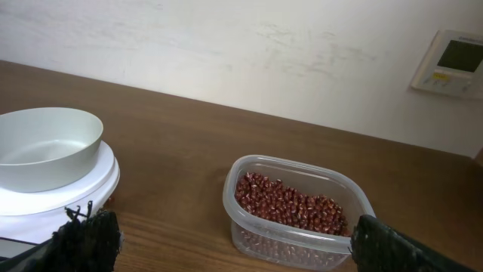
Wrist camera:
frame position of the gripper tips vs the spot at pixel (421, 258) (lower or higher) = Higher.
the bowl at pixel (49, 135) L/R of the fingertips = Left.
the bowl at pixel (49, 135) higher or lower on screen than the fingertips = Higher.
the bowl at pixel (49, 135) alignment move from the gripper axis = Left 0.247 m, down 0.059 m.
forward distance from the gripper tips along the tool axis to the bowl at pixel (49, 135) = 0.211 m.
